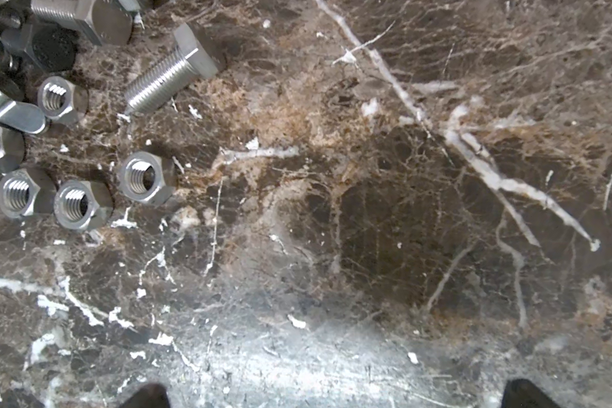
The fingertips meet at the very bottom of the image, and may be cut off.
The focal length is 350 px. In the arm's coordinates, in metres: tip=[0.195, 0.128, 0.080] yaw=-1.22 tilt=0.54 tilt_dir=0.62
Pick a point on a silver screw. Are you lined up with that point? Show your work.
Silver screw: at (195, 60)
Where the gripper would land: (361, 325)
Gap right in the picture ≈ -0.077 m
Gap up in the picture ≈ 0.116 m
Picture right, in the arm's axes = (cos(yaw), sin(yaw)) = (cos(-1.22), sin(-1.22)) = (0.344, -0.939)
Picture up, in the arm's axes = (-sin(yaw), cos(yaw)) = (0.939, 0.344)
Move = gap right × picture right + gap up × picture up = -0.077 × (0.344, -0.939) + 0.116 × (0.939, 0.344) = (0.082, 0.112) m
Goal = tip + move = (0.195, 0.128) + (0.082, 0.112) = (0.277, 0.240) m
Length of the move = √(0.082² + 0.112²) = 0.139 m
Lined up (within 0.02 m)? 0.139 ≥ 0.02, so no
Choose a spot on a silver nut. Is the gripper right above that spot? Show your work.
Silver nut: at (85, 206)
Where the gripper would land: (361, 325)
Gap right in the picture ≈ -0.150 m
Gap up in the picture ≈ 0.053 m
Picture right, in the arm's axes = (cos(yaw), sin(yaw)) = (cos(-1.22), sin(-1.22)) = (0.344, -0.939)
Picture up, in the arm's axes = (-sin(yaw), cos(yaw)) = (0.939, 0.344)
Move = gap right × picture right + gap up × picture up = -0.150 × (0.344, -0.939) + 0.053 × (0.939, 0.344) = (-0.002, 0.159) m
Goal = tip + move = (0.195, 0.128) + (-0.002, 0.159) = (0.193, 0.287) m
Length of the move = √((-0.002)² + 0.159²) = 0.159 m
Lined up (within 0.02 m)? 0.159 ≥ 0.02, so no
